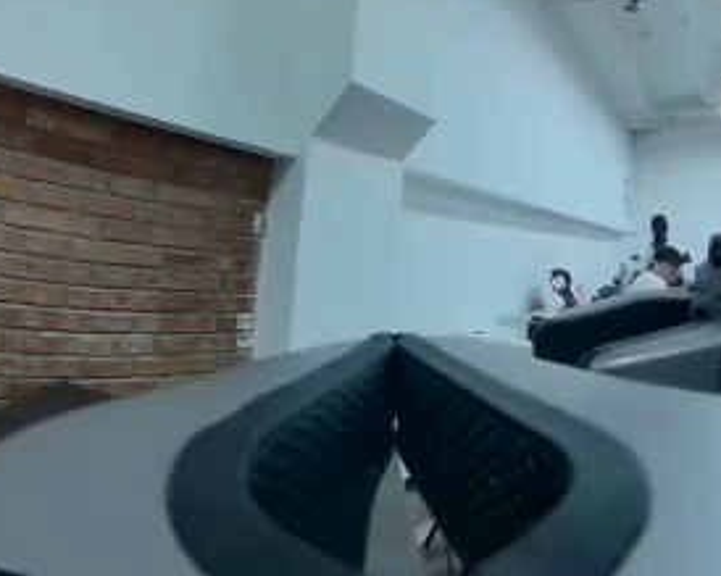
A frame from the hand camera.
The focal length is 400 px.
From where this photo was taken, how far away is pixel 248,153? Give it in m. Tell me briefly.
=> Measured from the camera, pixel 248,153 is 1.15 m away.
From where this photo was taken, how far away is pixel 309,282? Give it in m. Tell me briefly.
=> Measured from the camera, pixel 309,282 is 1.15 m away.
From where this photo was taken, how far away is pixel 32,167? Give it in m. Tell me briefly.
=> Measured from the camera, pixel 32,167 is 0.78 m away.
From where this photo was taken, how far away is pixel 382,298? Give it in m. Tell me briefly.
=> Measured from the camera, pixel 382,298 is 1.36 m away.
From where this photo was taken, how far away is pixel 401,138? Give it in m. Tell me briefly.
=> Measured from the camera, pixel 401,138 is 1.21 m away.
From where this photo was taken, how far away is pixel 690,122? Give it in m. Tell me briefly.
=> Measured from the camera, pixel 690,122 is 3.57 m away.
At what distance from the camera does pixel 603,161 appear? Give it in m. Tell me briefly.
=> Pixel 603,161 appears at a camera distance of 3.21 m.
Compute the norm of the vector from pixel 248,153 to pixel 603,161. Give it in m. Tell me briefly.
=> distance from pixel 248,153 to pixel 603,161 is roughly 3.42 m
